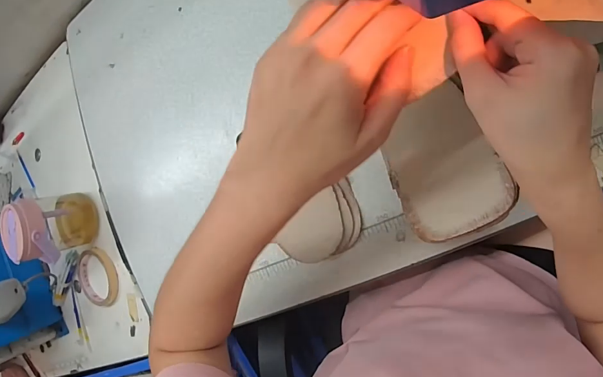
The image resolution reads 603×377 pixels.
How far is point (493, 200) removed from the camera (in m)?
0.275

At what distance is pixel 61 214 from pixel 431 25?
58.3 cm

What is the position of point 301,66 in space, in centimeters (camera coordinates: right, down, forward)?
(-0.1, -5.9, 18.6)

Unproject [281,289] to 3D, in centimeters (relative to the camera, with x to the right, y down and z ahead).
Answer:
(-2.5, 11.6, 44.9)

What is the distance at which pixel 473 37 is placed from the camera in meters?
0.177

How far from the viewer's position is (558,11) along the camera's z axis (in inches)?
7.00

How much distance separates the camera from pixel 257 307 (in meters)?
0.464

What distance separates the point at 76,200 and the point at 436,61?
55.3cm

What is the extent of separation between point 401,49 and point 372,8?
3.0 centimetres

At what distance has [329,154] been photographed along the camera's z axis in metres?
0.201

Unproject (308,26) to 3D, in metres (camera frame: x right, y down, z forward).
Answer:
(0.002, -0.083, 0.193)

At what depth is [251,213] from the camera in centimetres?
22.4

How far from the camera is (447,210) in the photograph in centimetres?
28.8

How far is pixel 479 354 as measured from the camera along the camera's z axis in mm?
267

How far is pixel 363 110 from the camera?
7.75 inches
